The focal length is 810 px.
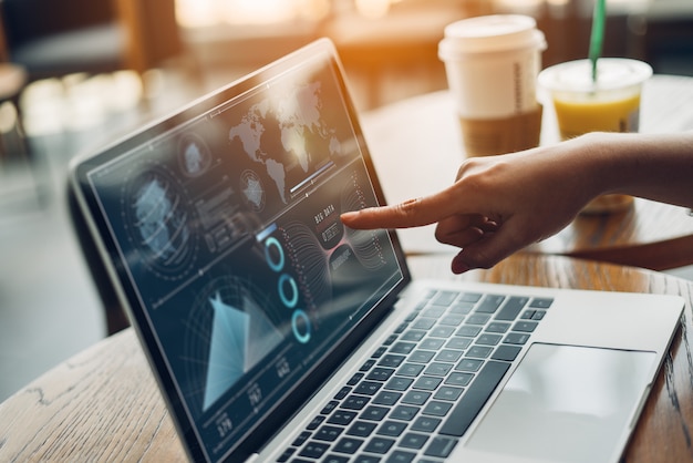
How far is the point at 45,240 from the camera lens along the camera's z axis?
297 centimetres

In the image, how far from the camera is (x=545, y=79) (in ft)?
3.56

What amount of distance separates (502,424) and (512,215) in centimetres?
20

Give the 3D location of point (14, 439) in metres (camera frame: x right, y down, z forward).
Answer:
(-0.30, 0.19, 0.73)

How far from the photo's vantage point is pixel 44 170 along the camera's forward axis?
3.61 meters

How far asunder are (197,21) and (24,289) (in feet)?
8.62

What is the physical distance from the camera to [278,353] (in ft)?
2.28

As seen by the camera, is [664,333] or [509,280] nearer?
[664,333]

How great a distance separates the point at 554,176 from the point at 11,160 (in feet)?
11.3

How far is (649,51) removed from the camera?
9.52 feet

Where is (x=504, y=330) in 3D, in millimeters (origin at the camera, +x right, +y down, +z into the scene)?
(153, 96, 779)

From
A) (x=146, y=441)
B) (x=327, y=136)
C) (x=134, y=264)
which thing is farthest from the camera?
(x=327, y=136)

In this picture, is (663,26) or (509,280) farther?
(663,26)

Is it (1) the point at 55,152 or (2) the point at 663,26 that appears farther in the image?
(1) the point at 55,152

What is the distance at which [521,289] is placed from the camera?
0.87 m

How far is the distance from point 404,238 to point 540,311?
282mm

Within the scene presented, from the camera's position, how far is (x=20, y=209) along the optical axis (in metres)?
3.22

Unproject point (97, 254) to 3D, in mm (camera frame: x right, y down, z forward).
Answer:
(-377, 34, 1223)

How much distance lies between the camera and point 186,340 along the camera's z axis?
24.5 inches

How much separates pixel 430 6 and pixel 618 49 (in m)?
0.88

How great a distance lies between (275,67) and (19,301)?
6.67ft

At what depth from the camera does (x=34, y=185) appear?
3.40 metres

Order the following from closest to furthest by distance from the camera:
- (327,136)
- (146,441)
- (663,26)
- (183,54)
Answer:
(146,441)
(327,136)
(663,26)
(183,54)
